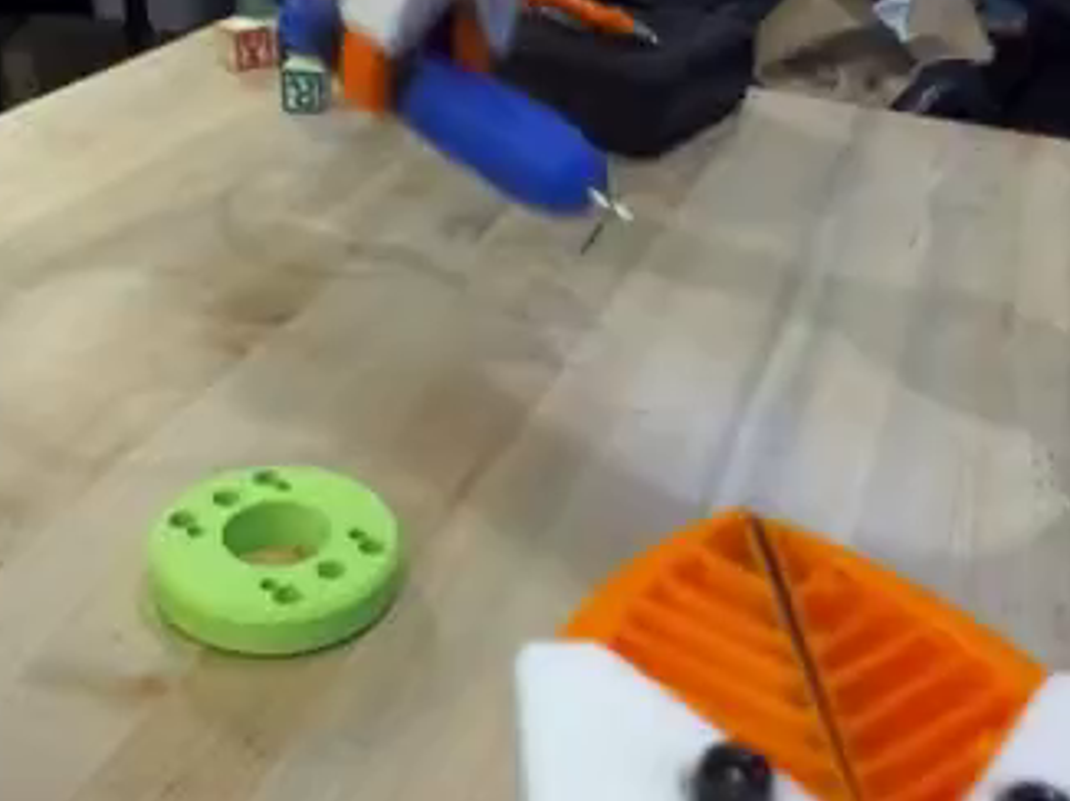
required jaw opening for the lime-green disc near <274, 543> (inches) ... 3.3
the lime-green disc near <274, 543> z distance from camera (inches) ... 17.2
